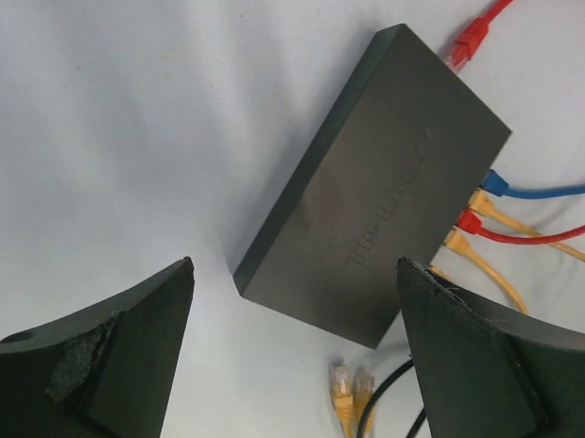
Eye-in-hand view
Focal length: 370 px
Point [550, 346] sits 60mm from the camera.
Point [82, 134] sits 168mm from the camera.
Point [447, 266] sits 266mm from the camera.
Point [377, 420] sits 286mm from the camera.
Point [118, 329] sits 87mm from the camera.
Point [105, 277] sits 188mm from the camera.
